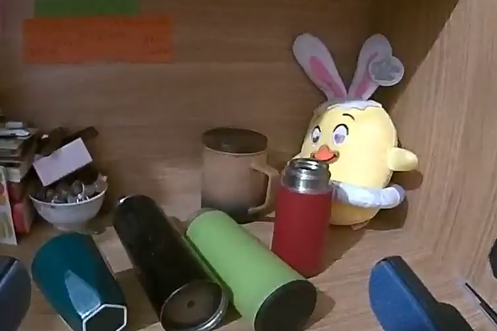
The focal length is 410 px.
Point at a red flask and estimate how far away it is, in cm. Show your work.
Pixel: (305, 192)
Endpoints: (275, 214), (328, 220)
Apparent size = √((328 - 275)² + (220 - 214)²) = 53 px
Actual size ≈ 5.7 cm
Distance from the camera = focal length × actual size / apparent size = 410 × 5.7 / 53 = 44.1 cm
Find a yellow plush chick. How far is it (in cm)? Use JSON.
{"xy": [353, 136], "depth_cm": 50.6}
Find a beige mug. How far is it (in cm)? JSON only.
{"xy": [239, 184], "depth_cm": 53.4}
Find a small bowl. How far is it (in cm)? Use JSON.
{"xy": [69, 217], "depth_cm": 49.0}
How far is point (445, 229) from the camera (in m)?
0.452
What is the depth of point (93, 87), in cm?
55.2
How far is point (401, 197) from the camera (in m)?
0.490
